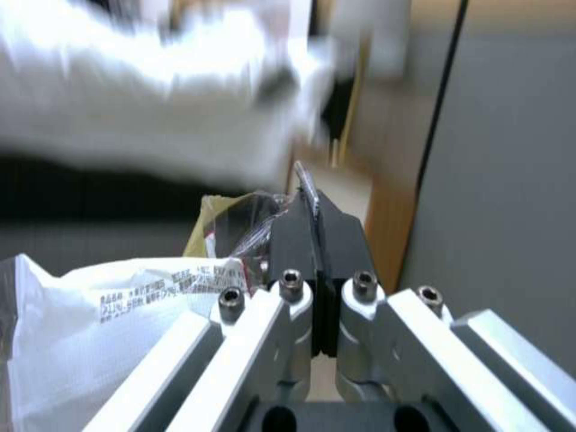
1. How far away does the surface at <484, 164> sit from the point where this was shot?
About 100.4 cm
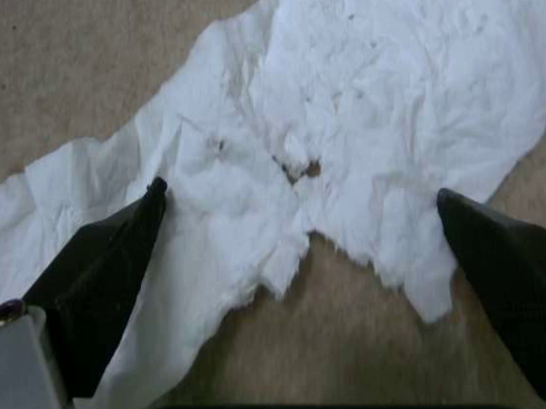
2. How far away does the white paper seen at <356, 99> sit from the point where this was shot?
About 12.3 cm
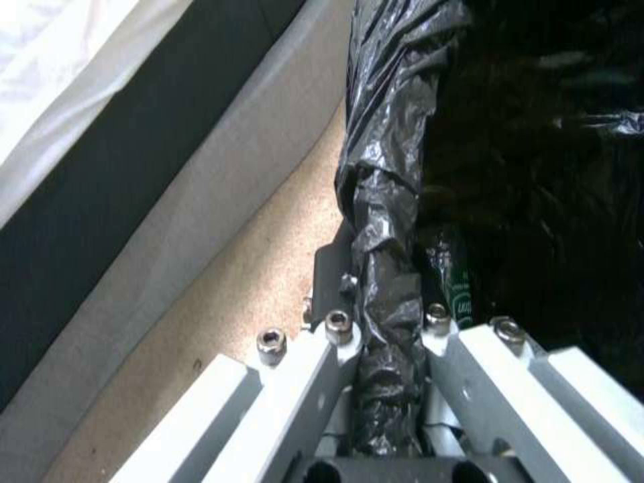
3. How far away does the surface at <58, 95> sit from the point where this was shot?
About 36.2 cm
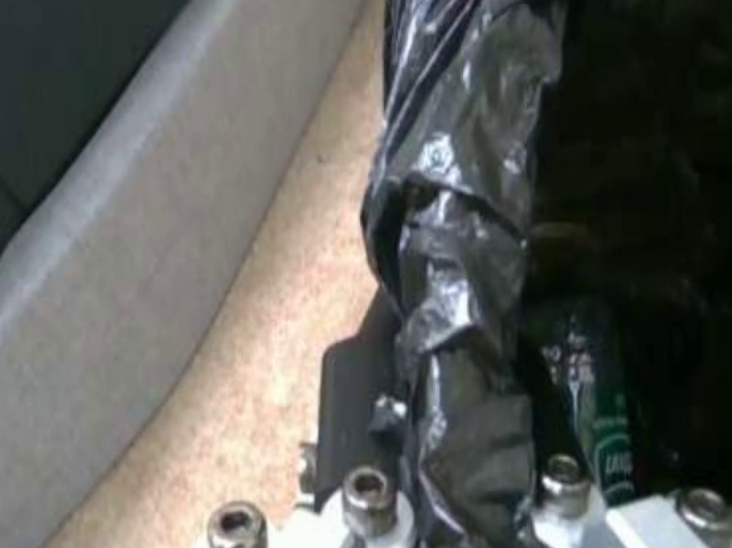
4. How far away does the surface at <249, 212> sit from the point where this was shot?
About 65.7 cm
